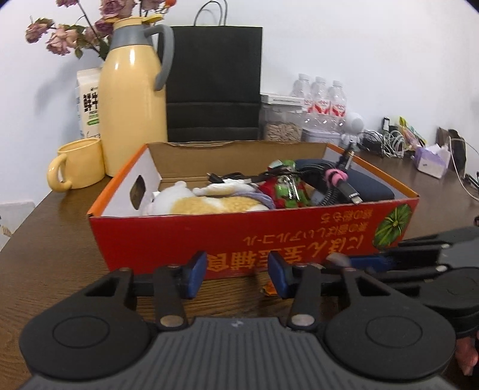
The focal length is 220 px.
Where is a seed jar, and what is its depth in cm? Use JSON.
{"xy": [281, 126], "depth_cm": 54.2}
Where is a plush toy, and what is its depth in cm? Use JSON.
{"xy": [192, 204], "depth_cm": 18.7}
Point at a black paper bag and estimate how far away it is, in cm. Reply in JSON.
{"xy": [214, 84], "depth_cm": 48.2}
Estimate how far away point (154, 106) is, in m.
0.365
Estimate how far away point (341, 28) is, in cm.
53.9
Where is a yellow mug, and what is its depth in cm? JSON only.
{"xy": [78, 165], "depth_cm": 32.9}
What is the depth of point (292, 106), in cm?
50.4
